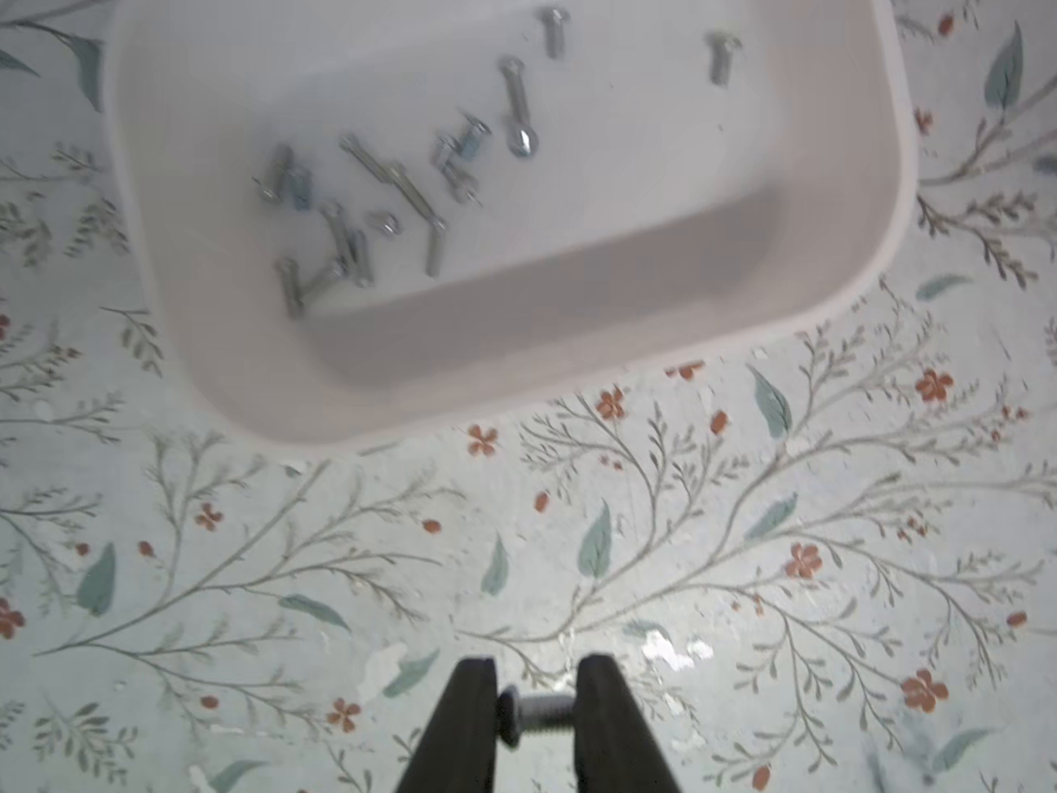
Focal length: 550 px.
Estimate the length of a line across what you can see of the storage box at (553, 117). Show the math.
Physical span: about 24.8 cm
Edge pixels: (123, 215), (897, 40)
Span in pixels = sqrt((897 - 123)^2 + (215 - 40)^2) = 794 px
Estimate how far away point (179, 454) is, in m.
0.24
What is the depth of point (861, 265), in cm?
16.9
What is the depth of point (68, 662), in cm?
25.0
